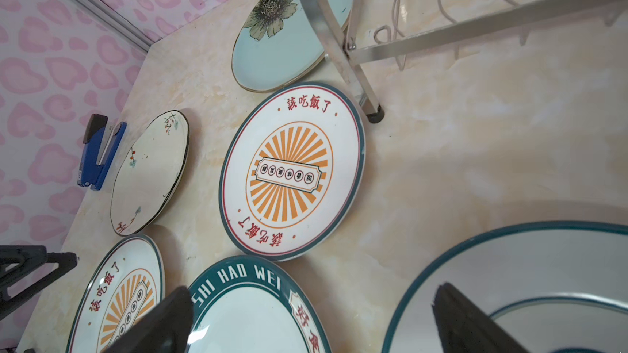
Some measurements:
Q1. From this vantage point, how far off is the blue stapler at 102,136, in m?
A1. 0.533 m

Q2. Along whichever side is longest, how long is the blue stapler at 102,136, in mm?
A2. 134 mm

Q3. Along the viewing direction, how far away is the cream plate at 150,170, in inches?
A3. 16.8 in

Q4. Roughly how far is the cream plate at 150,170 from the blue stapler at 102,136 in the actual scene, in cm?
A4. 21.5 cm

